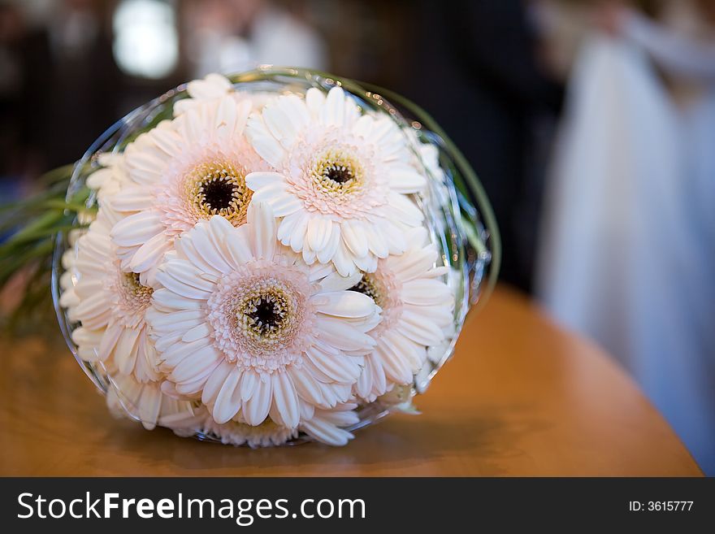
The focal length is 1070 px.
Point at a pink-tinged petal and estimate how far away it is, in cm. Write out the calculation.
Position in the image: (344, 304)
Edge pixels: (310, 301), (374, 306)
Apparent span = sqrt((374 - 310)^2 + (306 - 301)^2) = 64 px
Actual span: about 2.9 cm
Depth = focal length * actual span / apparent span = 1070 * 2.9 / 64 = 48.5 cm
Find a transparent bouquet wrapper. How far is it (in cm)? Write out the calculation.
Position in the image: (439, 206)
Edge pixels: (68, 200), (494, 226)
Apparent span = sqrt((494 - 68)^2 + (226 - 200)^2) = 427 px
Actual span: about 23.1 cm
Depth = focal length * actual span / apparent span = 1070 * 23.1 / 427 = 57.9 cm
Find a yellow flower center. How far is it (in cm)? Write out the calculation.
Position in the image: (219, 191)
Edge pixels: (191, 170), (246, 210)
Apparent span = sqrt((246 - 191)^2 + (210 - 170)^2) = 68 px
Actual span: about 3.2 cm
Depth = focal length * actual span / apparent span = 1070 * 3.2 / 68 = 50.4 cm
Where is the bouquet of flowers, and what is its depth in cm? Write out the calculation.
Position in the image: (269, 259)
Edge pixels: (54, 288), (493, 227)
Apparent span = sqrt((493 - 54)^2 + (288 - 227)^2) = 443 px
Actual span: about 21.2 cm
Depth = focal length * actual span / apparent span = 1070 * 21.2 / 443 = 51.2 cm
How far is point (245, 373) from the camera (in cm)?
49.4
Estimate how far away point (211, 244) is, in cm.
48.2
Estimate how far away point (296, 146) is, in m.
0.51
